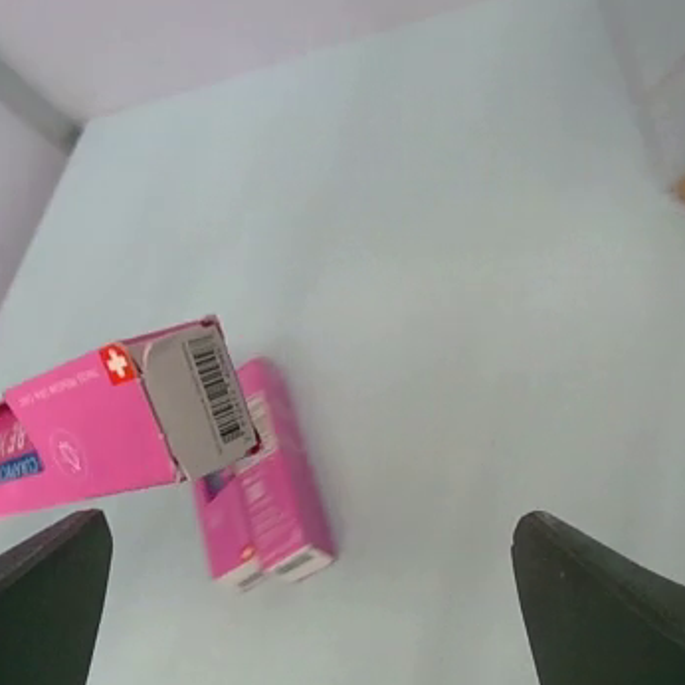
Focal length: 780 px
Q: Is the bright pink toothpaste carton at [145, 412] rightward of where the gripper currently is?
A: No
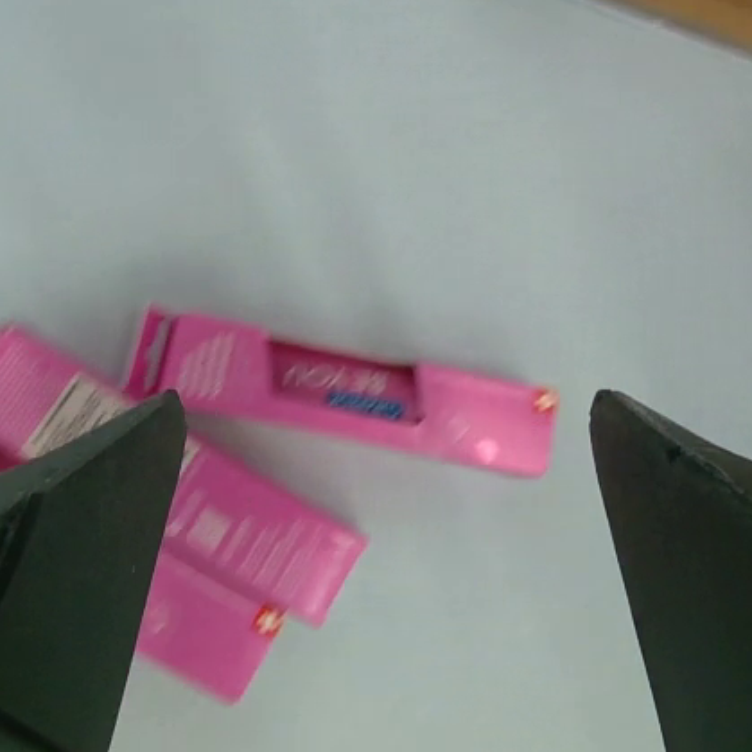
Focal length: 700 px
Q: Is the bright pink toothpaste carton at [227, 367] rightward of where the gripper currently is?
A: No
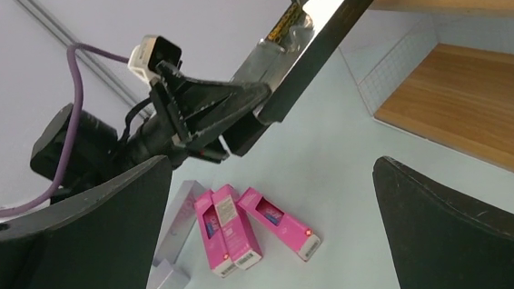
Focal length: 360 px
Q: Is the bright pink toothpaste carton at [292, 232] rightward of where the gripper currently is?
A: Yes
